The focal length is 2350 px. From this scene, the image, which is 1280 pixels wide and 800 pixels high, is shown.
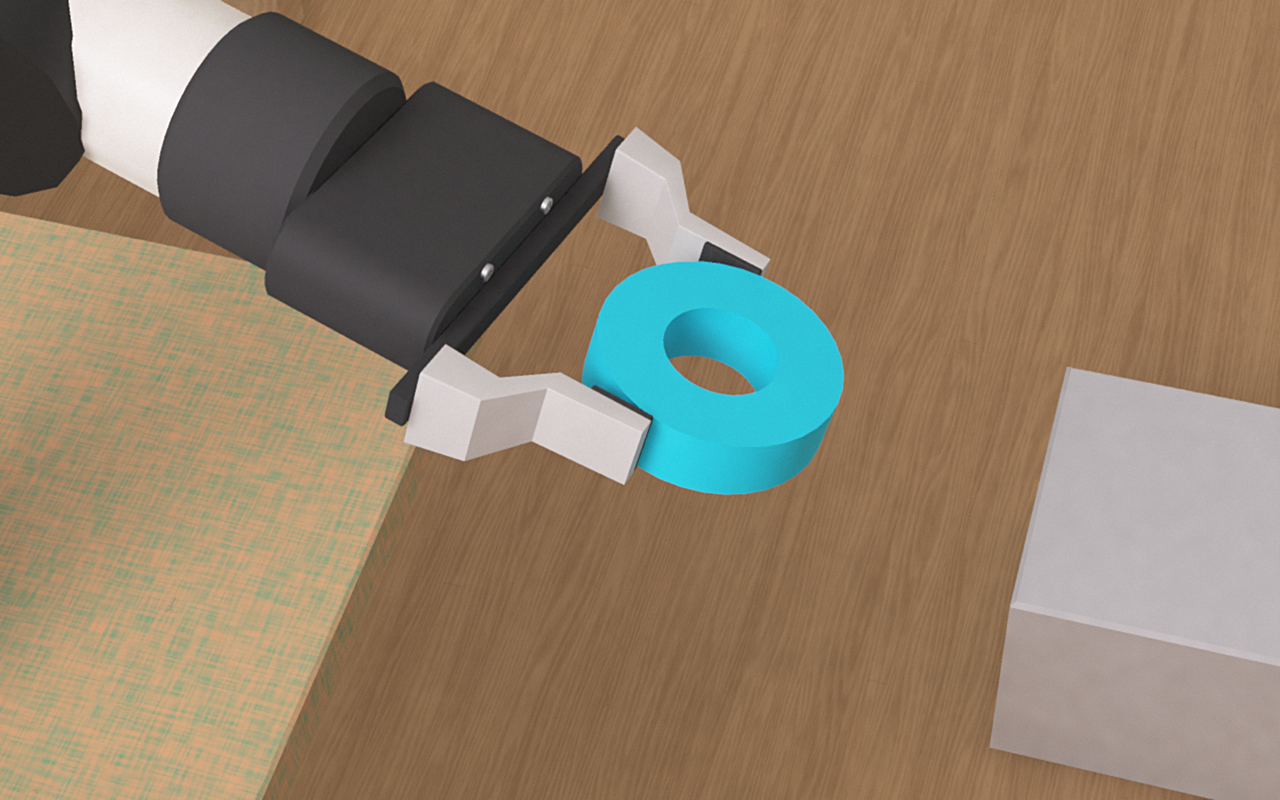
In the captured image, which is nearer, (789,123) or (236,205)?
(236,205)

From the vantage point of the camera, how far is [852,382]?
224.9 centimetres

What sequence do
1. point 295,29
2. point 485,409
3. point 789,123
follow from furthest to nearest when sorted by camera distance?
point 789,123 → point 295,29 → point 485,409

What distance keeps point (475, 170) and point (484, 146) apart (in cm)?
1.1

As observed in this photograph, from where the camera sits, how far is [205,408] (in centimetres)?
109.9

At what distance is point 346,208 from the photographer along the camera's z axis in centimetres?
62.4

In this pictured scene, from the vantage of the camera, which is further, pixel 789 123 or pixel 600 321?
pixel 789 123

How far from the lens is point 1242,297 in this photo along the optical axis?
7.513 ft

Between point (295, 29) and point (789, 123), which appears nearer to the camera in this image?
point (295, 29)

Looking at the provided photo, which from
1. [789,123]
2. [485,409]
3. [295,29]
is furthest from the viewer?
[789,123]

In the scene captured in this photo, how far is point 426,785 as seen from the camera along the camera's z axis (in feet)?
6.582

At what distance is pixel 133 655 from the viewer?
1018mm

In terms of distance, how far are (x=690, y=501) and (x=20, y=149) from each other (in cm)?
154.1

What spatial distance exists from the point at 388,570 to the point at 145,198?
549mm

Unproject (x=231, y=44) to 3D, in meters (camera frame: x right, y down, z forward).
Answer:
(-0.110, -0.095, 0.631)

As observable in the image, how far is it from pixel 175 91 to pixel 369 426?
18.33 inches

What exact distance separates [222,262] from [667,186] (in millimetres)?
533

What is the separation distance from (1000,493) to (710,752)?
37.7cm

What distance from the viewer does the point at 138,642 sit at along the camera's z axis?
1022 mm

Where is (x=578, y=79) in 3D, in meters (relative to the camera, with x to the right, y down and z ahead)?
(-0.066, -0.343, 2.515)

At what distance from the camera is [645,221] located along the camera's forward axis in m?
0.679

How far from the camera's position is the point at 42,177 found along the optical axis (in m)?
0.664

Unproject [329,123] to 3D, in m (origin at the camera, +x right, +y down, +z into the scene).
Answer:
(-0.082, -0.073, 0.623)
